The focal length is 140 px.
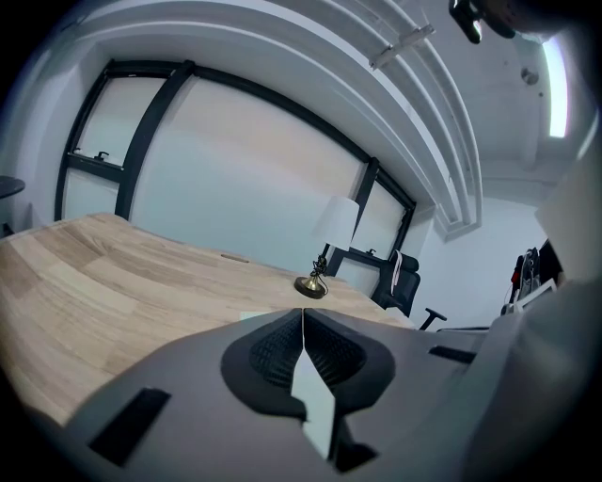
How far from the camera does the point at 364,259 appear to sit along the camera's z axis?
4.468 feet

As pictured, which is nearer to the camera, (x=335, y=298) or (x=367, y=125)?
(x=335, y=298)

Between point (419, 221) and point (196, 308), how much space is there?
201.5cm

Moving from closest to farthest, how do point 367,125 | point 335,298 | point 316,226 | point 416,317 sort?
point 316,226 < point 335,298 < point 367,125 < point 416,317

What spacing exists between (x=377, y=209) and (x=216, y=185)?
140.5 centimetres

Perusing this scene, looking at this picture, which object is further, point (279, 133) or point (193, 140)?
point (279, 133)

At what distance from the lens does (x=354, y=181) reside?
45.30 inches

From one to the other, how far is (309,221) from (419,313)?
6.607 feet

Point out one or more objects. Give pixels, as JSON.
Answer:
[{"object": "folder", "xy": [248, 313]}]

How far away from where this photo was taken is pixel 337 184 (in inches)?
43.21

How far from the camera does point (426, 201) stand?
1304 millimetres

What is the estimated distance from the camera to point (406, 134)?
32.30 inches

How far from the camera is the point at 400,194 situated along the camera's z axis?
1.330 metres

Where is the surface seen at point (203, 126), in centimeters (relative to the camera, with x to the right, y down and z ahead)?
(-62.5, -73.0, 65.0)

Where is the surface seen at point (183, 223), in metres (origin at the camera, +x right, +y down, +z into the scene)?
(-0.749, -0.111, 0.749)

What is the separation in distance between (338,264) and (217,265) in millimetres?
982

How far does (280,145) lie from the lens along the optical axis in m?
0.864

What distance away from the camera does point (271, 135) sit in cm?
82.4
